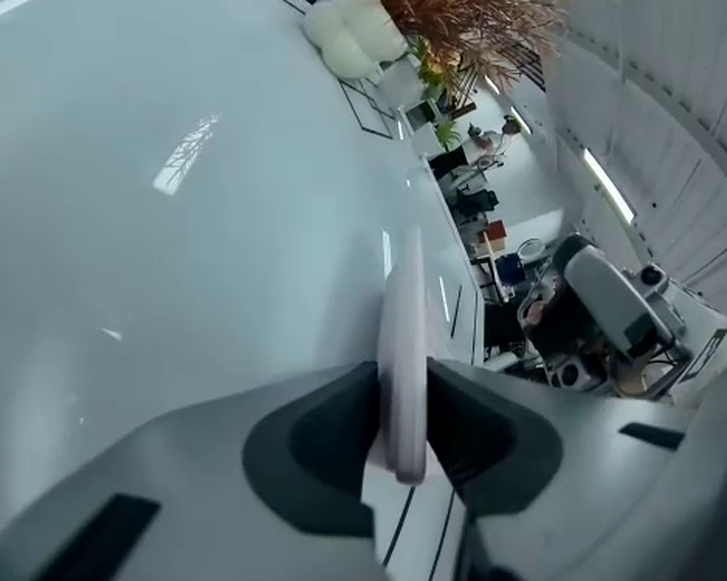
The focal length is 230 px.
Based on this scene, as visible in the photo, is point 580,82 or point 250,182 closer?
point 250,182

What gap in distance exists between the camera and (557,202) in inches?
135.63

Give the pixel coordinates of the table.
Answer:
(123, 165)

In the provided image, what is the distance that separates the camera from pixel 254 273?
0.324 feet

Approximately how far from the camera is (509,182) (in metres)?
3.77

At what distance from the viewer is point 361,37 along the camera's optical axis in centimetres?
13.8

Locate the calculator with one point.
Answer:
[403, 336]

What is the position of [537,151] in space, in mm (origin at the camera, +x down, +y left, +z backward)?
(-2788, -3562, -3472)

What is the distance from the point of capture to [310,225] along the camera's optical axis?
0.13m

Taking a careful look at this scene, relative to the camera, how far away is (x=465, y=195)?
3.93 meters

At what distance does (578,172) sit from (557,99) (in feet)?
4.44

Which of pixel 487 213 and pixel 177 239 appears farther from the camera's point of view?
pixel 487 213

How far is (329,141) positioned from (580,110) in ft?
14.10

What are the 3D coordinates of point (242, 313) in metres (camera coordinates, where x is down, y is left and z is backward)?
(0.010, 0.049, -0.092)

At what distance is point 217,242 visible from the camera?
0.09 metres

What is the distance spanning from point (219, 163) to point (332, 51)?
178 mm

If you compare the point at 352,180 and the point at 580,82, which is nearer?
the point at 352,180

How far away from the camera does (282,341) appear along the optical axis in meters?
0.10

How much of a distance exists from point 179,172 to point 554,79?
4482 millimetres
